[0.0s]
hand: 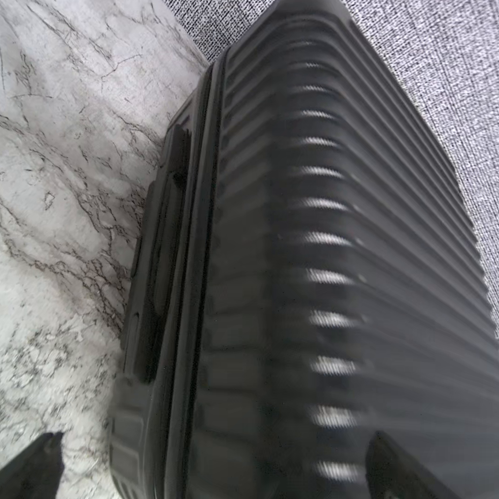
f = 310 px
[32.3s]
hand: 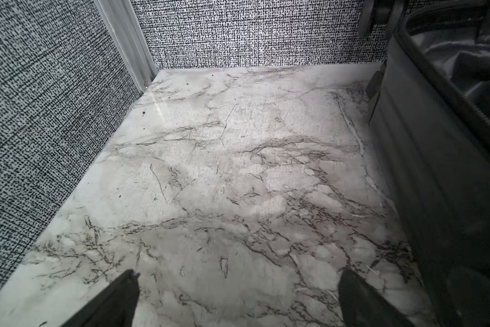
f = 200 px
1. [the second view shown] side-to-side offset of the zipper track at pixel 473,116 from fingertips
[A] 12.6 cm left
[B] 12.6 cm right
[B]
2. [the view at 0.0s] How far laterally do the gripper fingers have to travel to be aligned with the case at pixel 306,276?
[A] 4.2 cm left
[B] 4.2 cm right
[B]
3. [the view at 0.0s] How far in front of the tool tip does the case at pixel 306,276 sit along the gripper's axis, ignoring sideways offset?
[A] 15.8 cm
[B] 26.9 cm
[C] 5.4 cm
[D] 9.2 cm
[C]
